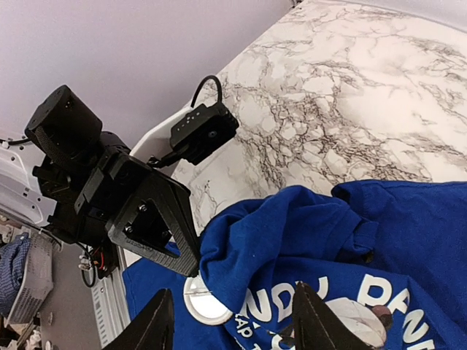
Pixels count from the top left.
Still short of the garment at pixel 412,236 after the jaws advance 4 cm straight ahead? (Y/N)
Y.
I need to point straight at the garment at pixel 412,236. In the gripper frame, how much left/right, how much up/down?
18.0 cm to the right and 5.3 cm down.
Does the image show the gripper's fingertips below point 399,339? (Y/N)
N.
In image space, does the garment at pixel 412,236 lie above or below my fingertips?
Above.
